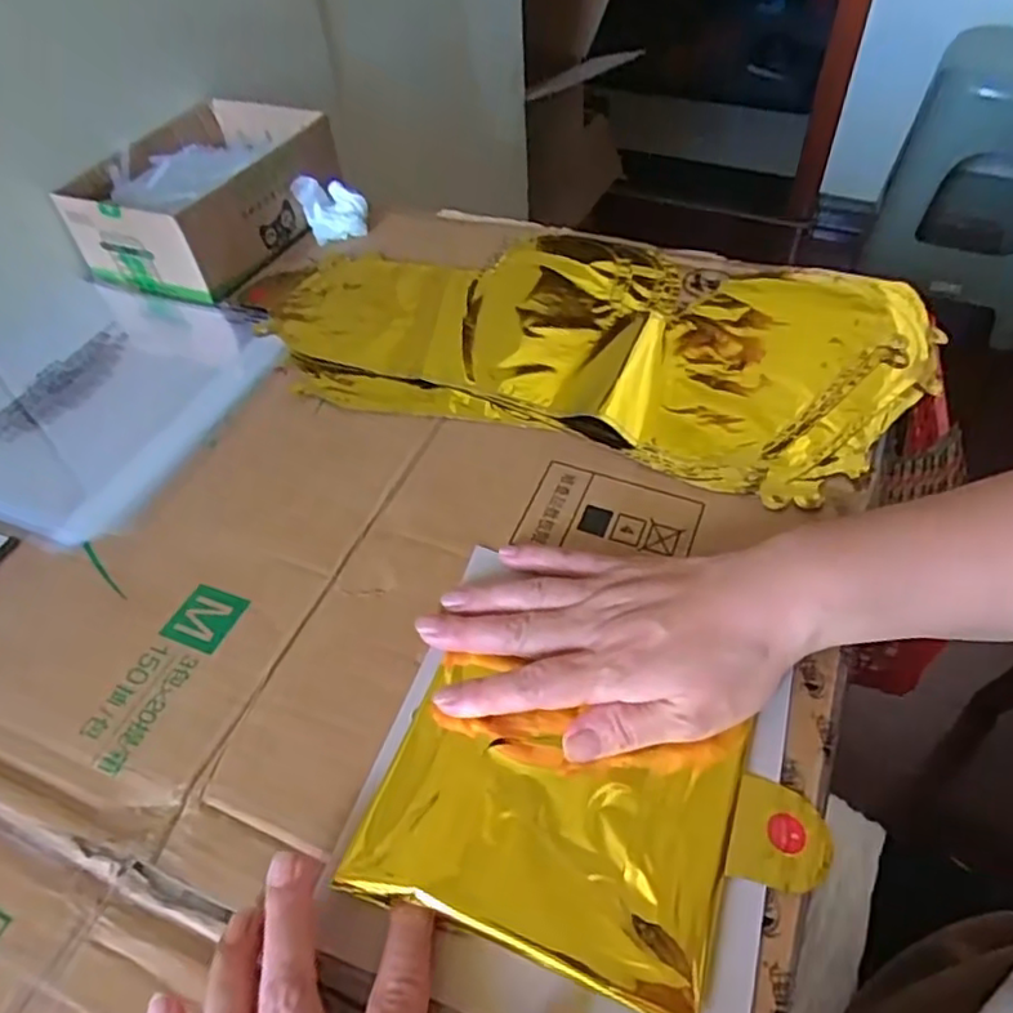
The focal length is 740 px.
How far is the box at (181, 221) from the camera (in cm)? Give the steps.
Edges: (90, 272), (331, 128)
Actual size ~ 22.4 cm
Size in pixels = sqrt((331 - 90)**2 + (272 - 128)**2) = 281 px
Distance from the camera = focal length * actual size / size in pixels = 740 * 22.4 / 281 = 59.0 cm
